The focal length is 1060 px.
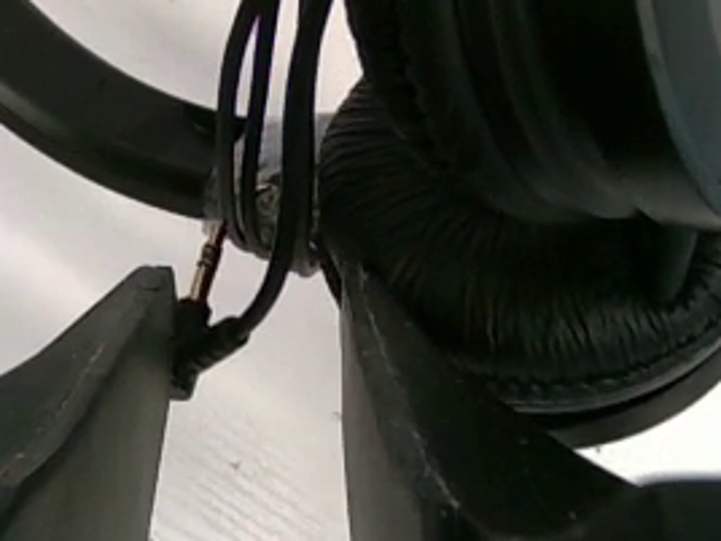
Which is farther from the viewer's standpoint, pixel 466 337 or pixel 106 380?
pixel 466 337

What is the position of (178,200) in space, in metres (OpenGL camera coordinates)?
(-0.032, 0.012, -0.182)

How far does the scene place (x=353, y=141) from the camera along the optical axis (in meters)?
0.153

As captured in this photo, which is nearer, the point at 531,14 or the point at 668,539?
the point at 668,539

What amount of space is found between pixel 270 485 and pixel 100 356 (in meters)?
0.258

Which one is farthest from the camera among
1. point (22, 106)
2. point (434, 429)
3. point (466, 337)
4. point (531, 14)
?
point (22, 106)

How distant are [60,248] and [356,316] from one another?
258 mm

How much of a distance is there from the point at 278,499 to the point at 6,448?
0.919ft

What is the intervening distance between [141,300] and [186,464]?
9.44 inches

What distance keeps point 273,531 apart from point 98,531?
266 millimetres

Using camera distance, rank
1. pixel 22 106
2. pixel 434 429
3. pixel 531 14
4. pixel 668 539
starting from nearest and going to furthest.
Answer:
pixel 668 539 < pixel 434 429 < pixel 531 14 < pixel 22 106

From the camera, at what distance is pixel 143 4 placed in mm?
369

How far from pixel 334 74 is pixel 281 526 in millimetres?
154

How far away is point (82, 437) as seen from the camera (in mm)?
91

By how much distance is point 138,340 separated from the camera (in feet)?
0.396

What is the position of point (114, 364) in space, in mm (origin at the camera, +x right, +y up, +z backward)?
(-25, -9, -106)

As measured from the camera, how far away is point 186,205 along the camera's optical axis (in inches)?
7.21

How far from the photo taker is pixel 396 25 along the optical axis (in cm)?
12.5

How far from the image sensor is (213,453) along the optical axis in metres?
0.359

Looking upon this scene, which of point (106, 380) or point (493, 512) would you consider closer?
point (493, 512)

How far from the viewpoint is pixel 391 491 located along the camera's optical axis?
0.086m

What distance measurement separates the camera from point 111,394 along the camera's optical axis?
0.104 metres

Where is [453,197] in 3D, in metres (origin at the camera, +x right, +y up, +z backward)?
(0.013, 0.010, -0.146)
